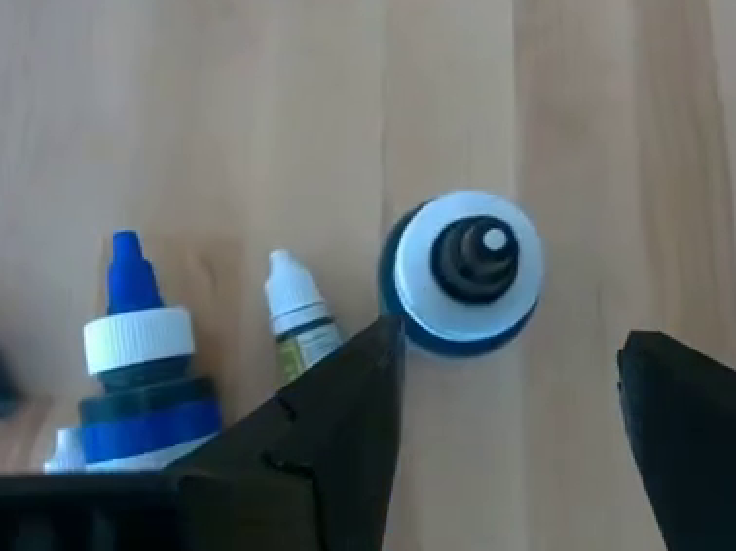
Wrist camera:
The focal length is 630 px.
- how far to strafe and how far to raise or lower to aim at the blue-capped bottle at pixel (135, 351)
- left 3.8 inches; down 1.1 inches
- What's the left-right and up-down distance between where the gripper is pointing and the upright black bottle at pixel (464, 269)?
- left 0.4 inches; up 0.5 inches
- From where this photo was taken, how far away is the blue-capped bottle at pixel (135, 351)?
- 6.5 inches
